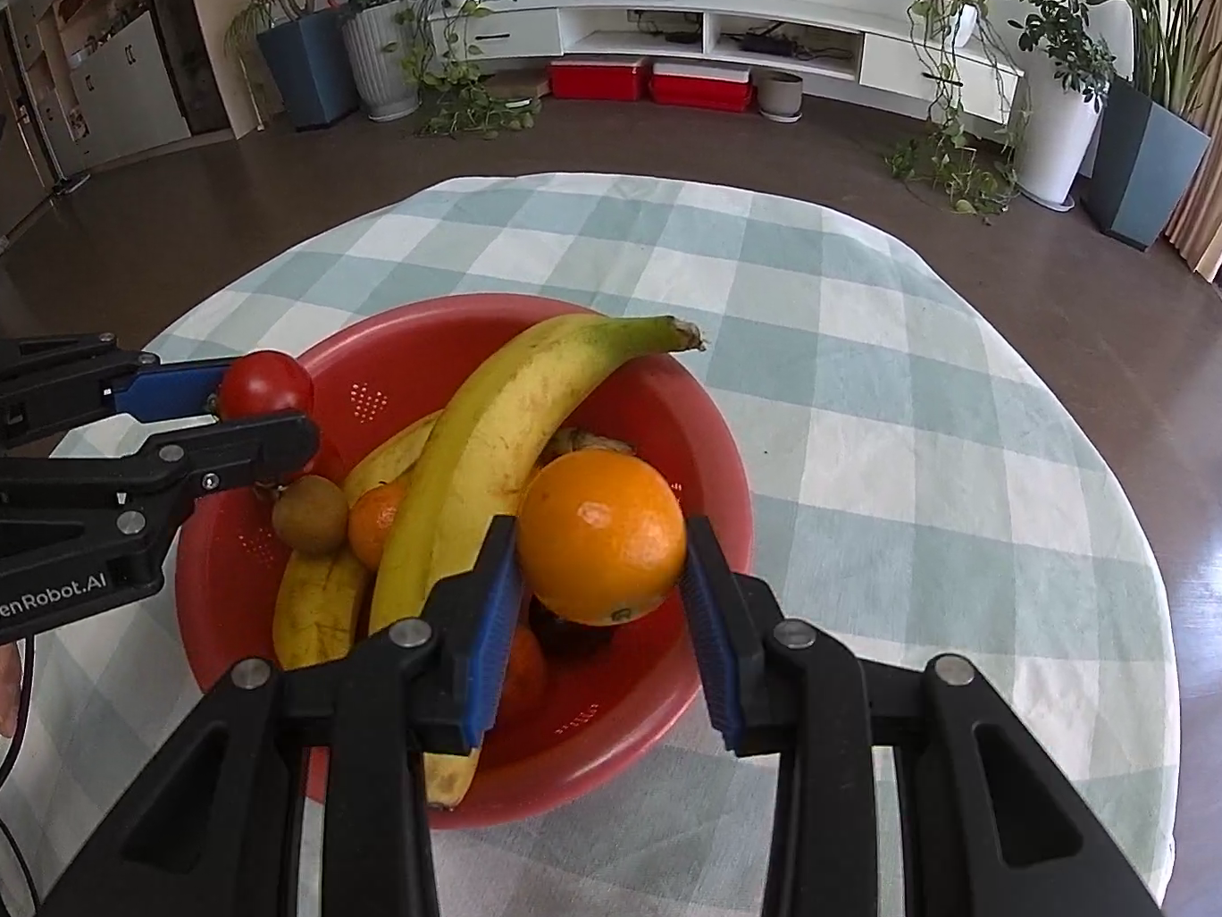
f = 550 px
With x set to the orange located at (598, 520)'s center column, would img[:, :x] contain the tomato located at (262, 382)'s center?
Yes.

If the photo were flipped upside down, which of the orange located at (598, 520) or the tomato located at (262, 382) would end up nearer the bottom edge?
The tomato.

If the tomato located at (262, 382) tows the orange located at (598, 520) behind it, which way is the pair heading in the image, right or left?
Left.

